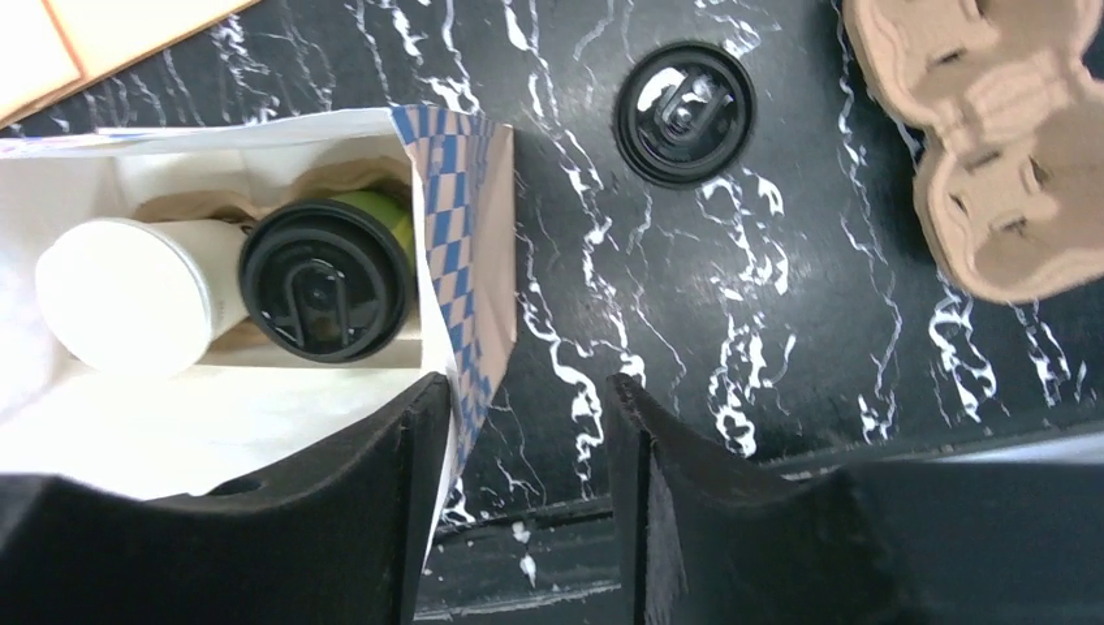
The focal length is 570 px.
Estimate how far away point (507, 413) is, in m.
0.435
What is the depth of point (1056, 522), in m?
0.032
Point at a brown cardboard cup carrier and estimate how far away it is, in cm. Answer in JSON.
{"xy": [1003, 143], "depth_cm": 30.3}
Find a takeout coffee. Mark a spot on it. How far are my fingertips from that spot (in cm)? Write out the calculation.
Where the fingertips would meet: pixel (523, 385), depth ≈ 14.9 cm
Takeout coffee: pixel (324, 275), depth ≈ 27.7 cm
Ahead = object depth - fingertip depth = 27.7 - 14.9 = 12.8 cm
Right of the fingertips ≈ -10.4 cm
Down from the fingertips ≈ -3.9 cm
Total distance = √(ahead² + right² + down²) = √(12.8² + (-10.4)² + (-3.9)²) = 16.9 cm
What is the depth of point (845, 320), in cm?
38.7
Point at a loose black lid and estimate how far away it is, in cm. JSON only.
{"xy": [686, 115], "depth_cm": 34.4}
